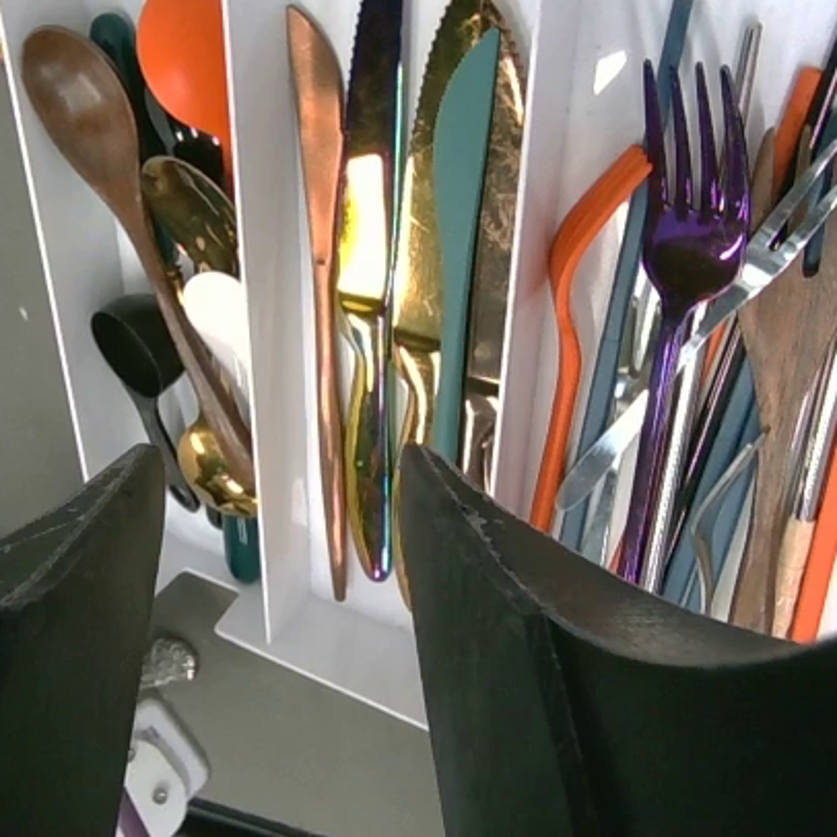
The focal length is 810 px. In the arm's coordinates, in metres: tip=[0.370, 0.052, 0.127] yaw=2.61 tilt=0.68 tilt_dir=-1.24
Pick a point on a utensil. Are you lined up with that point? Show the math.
Utensil: pixel (75, 89)
Where the gripper would land if lowered straight down: (472, 289)
Error right in the image ≈ -0.119 m
Error up in the image ≈ 0.047 m
Image right, in the arm's axes = (cos(yaw), sin(yaw)) = (cos(2.61), sin(2.61)) = (-0.862, 0.507)
Image up, in the arm's axes = (-sin(yaw), cos(yaw)) = (-0.507, -0.862)
Move = error right × image right + error up × image up = -0.119 × (-0.862, 0.507) + 0.047 × (-0.507, -0.862) = (0.079, -0.101) m
Target = tip + move = (0.370, 0.052) + (0.079, -0.101) = (0.449, -0.049) m
Distance to move = √(0.079² + (-0.101)²) = 0.128 m
Lined up (within 0.02 m)? 0.128 ≥ 0.02, so no
